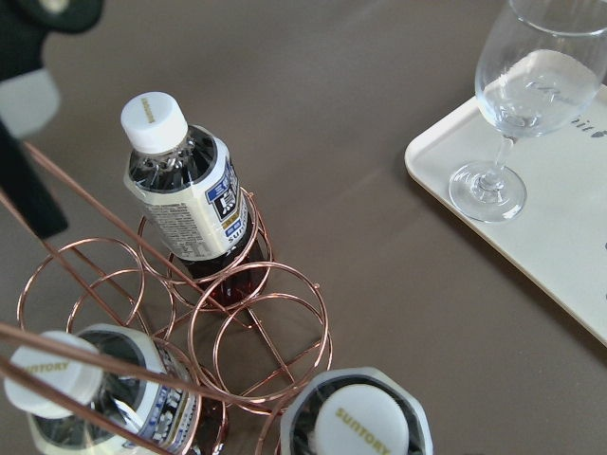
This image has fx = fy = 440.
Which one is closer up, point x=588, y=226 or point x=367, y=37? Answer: point x=588, y=226
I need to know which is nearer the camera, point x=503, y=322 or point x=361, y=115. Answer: point x=503, y=322
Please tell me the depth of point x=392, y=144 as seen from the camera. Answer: 46.0 centimetres
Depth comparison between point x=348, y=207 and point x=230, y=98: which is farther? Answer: point x=230, y=98
